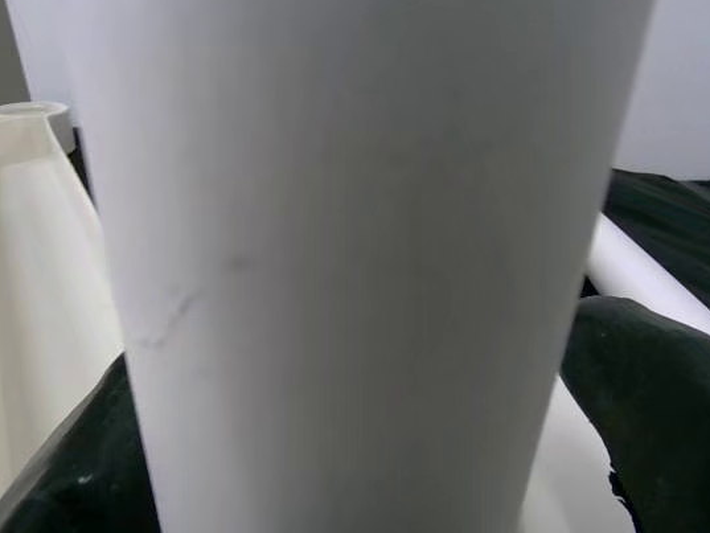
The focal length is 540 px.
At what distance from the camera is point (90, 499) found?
2.24 inches

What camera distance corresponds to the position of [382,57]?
0.039m

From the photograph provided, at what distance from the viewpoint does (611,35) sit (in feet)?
0.139

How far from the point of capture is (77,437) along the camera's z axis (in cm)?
6.2

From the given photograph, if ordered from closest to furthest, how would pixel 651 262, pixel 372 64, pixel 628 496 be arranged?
pixel 372 64 < pixel 628 496 < pixel 651 262

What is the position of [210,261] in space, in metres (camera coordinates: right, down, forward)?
(-0.012, 0.000, 0.046)

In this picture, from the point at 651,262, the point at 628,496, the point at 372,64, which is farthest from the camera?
the point at 651,262

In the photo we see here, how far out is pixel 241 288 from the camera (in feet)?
0.152

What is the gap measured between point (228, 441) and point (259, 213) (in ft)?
0.080

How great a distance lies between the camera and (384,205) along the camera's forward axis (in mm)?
43

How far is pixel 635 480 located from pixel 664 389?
1.3cm

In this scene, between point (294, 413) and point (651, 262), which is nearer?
point (294, 413)

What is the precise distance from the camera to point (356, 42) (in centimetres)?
3.8

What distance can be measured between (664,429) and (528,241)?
0.040 m

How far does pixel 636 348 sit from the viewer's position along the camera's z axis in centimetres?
7.4

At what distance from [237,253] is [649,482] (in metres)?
0.062

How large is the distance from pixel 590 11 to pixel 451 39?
1.2 cm

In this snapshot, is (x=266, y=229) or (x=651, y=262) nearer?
(x=266, y=229)

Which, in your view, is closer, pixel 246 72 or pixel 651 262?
pixel 246 72

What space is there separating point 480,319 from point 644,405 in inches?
1.50

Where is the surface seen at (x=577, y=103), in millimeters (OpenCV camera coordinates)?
(18, -13, 43)

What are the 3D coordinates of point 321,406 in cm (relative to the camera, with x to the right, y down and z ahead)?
(-0.3, 1.3, 5.0)

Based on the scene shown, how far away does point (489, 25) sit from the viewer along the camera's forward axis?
0.038 m
